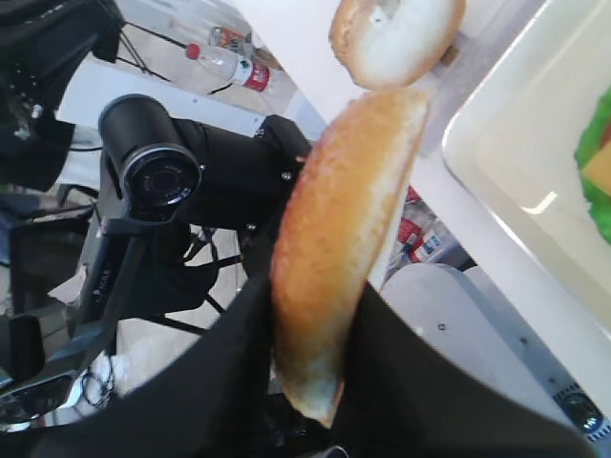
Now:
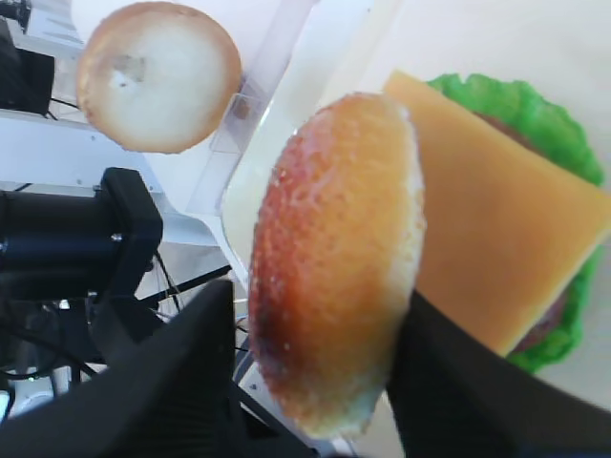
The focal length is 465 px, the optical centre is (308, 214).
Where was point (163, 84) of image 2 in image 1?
[404, 25]
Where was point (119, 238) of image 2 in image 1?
[288, 176]
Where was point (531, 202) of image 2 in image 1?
out of view
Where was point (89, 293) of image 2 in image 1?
[248, 226]
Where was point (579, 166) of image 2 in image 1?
out of view
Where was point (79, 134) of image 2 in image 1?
[182, 95]
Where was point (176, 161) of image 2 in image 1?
hidden
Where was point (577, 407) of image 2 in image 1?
on the gripper
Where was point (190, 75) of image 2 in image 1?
[425, 20]
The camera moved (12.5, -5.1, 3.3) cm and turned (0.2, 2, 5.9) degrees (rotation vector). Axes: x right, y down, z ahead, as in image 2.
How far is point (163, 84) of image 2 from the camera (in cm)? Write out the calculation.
In image 1: (404, 25)
Lens distortion: small
With the camera's turn undone = (404, 25) rotated by (-0.2, -2, -5.9) degrees = (367, 20)
Parallax in x = 367 - 163 = 204 px
Pixels from centre = 367 - 308 = 59 px
Depth = (focal length * move right - pixels from centre * move ahead) / parallax = (465 * 12.5 - 59 * 3.3) / 204 = (5812.5 - 194.7) / 204 = 5617.8 / 204 = 27.5 cm
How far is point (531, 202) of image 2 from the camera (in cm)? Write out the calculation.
In image 1: out of view, so can't triangulate
Depth ~ 12.8 cm
